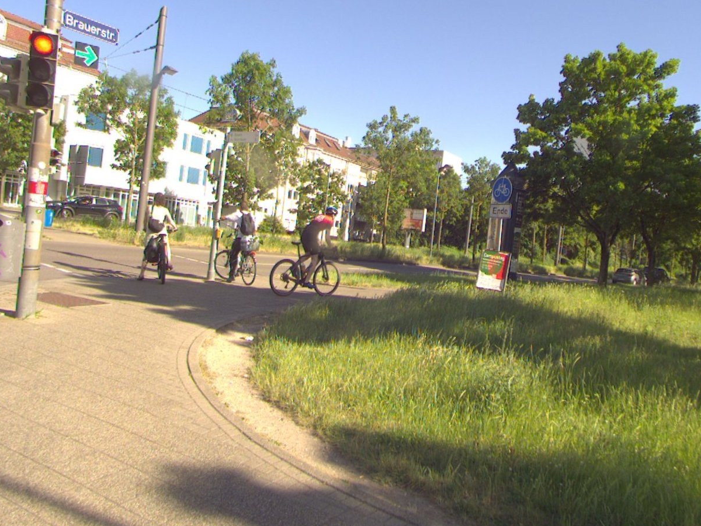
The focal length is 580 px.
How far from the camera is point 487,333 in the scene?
7.56 m

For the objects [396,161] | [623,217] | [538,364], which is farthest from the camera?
[396,161]

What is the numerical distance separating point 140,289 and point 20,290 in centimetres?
203

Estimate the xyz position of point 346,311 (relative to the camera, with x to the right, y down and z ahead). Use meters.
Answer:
(-0.05, 0.75, 9.28)

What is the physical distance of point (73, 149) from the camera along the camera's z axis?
4631 cm

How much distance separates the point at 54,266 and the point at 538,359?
34.8ft

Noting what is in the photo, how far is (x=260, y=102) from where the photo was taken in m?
26.7

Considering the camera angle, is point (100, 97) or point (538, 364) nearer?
point (538, 364)

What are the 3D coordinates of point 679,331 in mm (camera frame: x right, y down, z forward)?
(6758, 1348, 11391)

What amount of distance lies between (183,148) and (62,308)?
193 feet

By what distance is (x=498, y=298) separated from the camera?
10.6 meters

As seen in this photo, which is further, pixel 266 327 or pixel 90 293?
pixel 90 293

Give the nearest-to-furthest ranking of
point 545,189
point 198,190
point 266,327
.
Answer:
point 266,327
point 545,189
point 198,190

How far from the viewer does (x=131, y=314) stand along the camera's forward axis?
7.93 m

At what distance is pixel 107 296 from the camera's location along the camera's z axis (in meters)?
9.38

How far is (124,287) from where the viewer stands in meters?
10.7

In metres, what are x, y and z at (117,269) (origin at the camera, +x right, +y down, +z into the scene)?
(-5.44, 0.12, 14.03)

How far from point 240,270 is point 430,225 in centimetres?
6639

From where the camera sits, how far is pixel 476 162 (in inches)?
1577

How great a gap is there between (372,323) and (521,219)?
736 inches

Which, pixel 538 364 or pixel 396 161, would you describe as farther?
pixel 396 161

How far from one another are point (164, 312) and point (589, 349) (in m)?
5.72

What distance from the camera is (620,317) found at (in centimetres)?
1152
